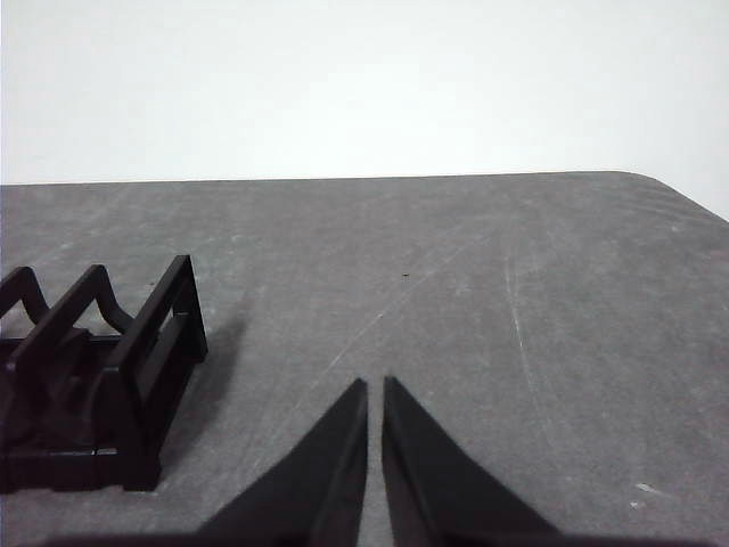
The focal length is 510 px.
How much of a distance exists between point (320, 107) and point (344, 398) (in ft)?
2.043

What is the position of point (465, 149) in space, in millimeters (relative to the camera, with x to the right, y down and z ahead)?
(127, -169, 712)

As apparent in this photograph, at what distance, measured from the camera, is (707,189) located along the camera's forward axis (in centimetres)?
75.1

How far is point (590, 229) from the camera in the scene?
563 mm

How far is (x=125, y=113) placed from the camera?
0.672 meters

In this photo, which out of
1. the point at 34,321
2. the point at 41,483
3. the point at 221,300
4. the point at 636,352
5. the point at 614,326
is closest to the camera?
the point at 41,483

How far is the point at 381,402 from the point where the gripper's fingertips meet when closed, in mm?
207

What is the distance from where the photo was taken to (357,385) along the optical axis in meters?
0.119

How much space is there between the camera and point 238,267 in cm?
48.6

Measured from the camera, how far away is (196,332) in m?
0.349

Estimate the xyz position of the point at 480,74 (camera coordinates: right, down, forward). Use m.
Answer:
(0.138, -0.256, 0.667)

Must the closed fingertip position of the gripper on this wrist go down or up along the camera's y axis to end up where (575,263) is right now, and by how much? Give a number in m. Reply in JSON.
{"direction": "up", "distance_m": 0.037}

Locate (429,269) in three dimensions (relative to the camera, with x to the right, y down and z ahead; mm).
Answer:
(53, -2, 481)

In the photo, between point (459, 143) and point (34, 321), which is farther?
point (459, 143)

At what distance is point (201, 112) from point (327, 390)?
0.487m

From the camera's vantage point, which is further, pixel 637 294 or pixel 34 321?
pixel 637 294

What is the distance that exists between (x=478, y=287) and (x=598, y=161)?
0.393 metres

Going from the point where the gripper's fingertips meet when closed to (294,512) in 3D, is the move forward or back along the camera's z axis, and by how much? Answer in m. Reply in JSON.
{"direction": "back", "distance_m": 0.053}

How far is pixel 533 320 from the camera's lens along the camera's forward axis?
15.93 inches

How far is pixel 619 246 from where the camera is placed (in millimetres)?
524

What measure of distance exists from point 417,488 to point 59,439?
25.1 cm

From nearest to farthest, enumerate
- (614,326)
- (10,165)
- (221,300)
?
(614,326) < (221,300) < (10,165)

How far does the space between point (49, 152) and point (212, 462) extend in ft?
1.958

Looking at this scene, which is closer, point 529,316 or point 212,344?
point 212,344

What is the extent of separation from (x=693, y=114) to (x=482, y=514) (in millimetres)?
797

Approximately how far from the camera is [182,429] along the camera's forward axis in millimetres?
304

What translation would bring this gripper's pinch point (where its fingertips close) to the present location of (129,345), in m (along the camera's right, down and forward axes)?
(-0.117, 0.006, 0.123)
